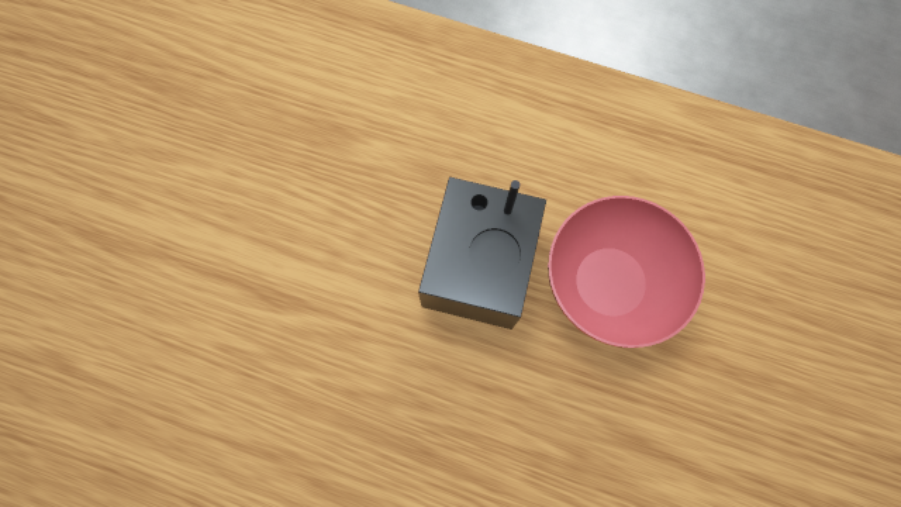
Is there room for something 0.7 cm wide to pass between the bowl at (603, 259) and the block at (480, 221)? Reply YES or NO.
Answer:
YES
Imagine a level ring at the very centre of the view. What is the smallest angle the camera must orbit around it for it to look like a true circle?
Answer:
15°
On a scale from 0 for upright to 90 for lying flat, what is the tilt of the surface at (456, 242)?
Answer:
90°
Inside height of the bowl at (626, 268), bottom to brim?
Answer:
3.5 cm
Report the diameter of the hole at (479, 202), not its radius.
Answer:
1.0 cm
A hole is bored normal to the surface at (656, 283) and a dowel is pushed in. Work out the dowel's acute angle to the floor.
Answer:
49°
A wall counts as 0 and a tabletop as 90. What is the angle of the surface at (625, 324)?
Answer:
47°
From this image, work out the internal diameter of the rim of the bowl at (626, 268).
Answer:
8.9 cm
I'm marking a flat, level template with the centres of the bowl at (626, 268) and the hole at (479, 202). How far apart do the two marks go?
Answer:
9.5 cm
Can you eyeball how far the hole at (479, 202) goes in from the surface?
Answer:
1.9 cm
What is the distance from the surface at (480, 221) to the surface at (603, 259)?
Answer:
9.6 cm
